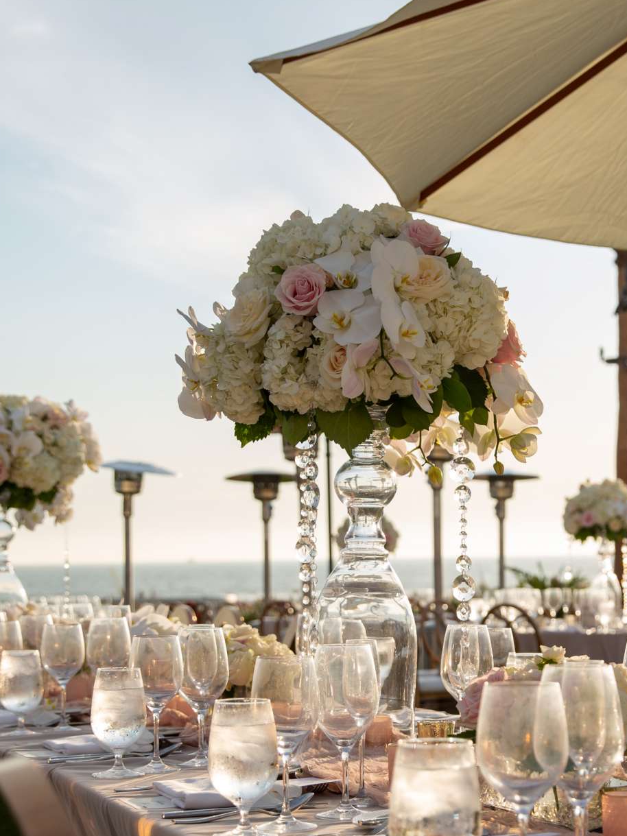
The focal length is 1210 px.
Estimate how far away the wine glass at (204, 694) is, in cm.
240.4
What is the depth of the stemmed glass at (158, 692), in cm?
241.6
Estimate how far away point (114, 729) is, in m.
2.324
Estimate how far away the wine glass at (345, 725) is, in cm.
185.9
